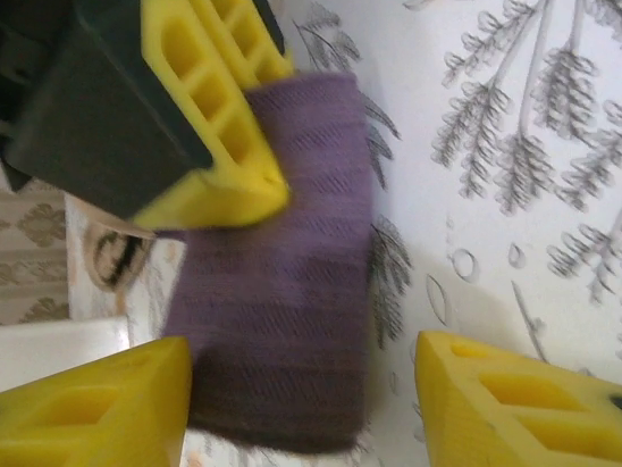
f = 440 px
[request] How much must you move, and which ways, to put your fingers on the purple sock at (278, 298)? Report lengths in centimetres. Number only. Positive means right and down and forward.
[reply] [-0.5, -0.7, 1.1]
